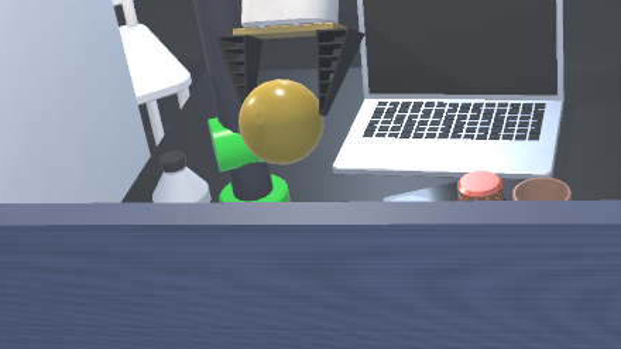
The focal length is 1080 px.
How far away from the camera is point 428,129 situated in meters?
1.602

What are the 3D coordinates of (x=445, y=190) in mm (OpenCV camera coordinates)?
(183, 21, 1464)

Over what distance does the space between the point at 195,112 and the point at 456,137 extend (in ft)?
1.496

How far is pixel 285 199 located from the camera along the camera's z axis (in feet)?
4.826

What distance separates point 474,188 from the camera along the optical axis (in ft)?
4.024

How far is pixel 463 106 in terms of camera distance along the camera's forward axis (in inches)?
64.81

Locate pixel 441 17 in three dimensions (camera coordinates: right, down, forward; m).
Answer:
(0.199, -0.239, 1.630)

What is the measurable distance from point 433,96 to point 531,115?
0.164 metres

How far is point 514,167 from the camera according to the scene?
1480mm

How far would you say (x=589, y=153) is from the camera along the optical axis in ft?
4.940

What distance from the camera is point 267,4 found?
90.7 cm

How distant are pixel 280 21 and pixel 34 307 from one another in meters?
0.379

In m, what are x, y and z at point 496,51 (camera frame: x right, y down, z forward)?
(0.282, -0.187, 1.623)

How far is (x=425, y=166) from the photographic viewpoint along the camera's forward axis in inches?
59.72

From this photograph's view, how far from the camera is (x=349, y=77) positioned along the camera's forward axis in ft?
5.959
